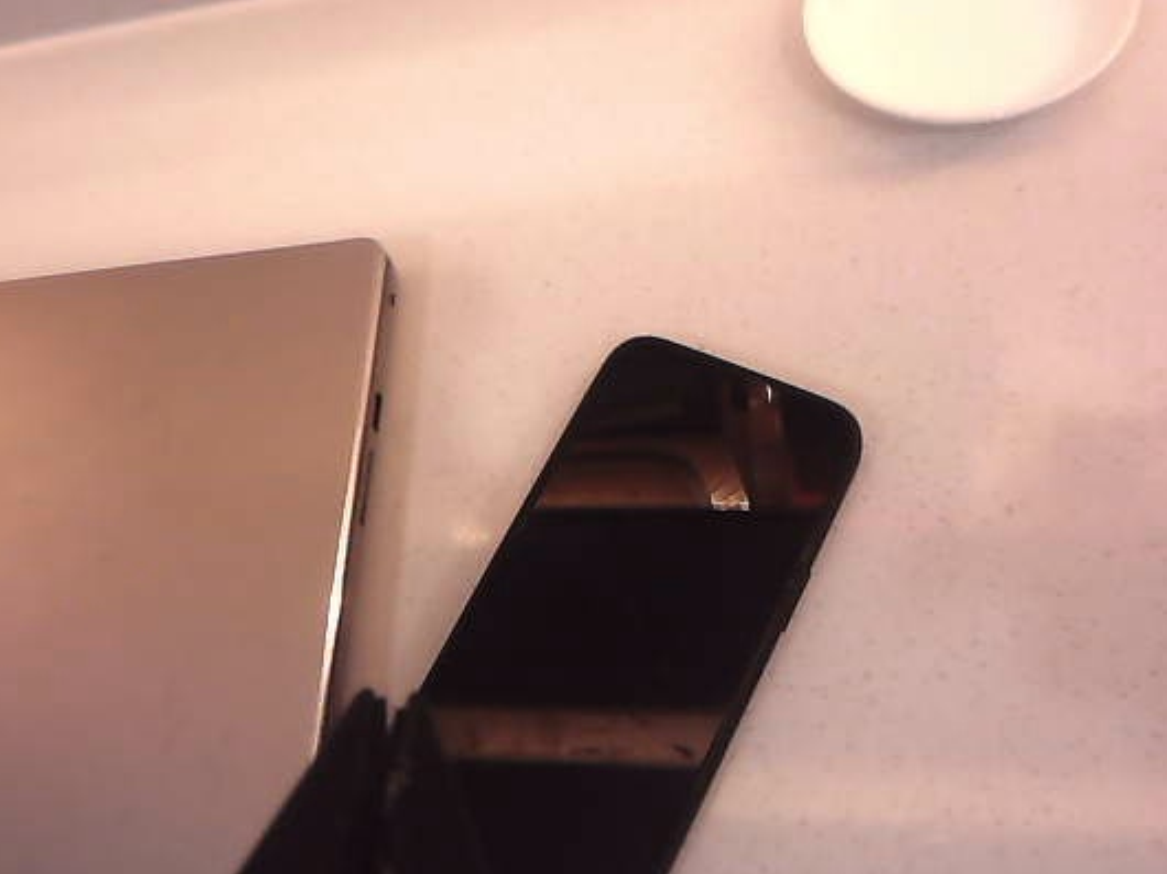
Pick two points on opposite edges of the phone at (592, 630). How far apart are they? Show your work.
Actual span: about 8.1 cm
Edge pixels: (480, 577), (746, 704)
Apparent span = sqrt((746 - 480)^2 + (704 - 577)^2) = 295 px
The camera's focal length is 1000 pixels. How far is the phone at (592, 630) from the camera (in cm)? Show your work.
Depth = focal length * actual span / apparent span = 1000 * 8.1 / 295 = 27.5 cm
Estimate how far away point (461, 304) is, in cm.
35.8
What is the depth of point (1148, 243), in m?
0.298
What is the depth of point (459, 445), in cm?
33.1
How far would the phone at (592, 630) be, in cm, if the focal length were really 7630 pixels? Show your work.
Depth = focal length * actual span / apparent span = 7630 * 8.1 / 295 = 209.5 cm
